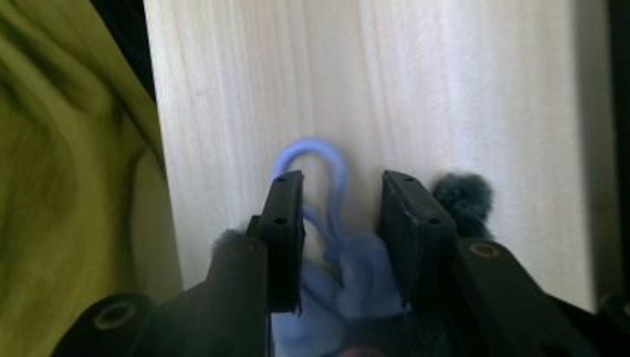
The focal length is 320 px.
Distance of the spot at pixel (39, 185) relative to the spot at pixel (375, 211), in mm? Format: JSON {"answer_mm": 188}
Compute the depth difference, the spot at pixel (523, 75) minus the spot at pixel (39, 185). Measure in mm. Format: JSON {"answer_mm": -75}
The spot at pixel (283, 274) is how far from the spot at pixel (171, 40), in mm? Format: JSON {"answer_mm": 104}
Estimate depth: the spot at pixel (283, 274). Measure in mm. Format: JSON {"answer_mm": 73}
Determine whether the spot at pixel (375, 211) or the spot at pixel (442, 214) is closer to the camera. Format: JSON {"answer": "spot at pixel (442, 214)"}
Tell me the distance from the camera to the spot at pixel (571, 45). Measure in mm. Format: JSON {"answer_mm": 101}
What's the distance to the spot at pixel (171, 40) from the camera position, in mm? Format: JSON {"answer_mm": 125}
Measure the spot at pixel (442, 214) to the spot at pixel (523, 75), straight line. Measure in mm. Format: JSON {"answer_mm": 66}
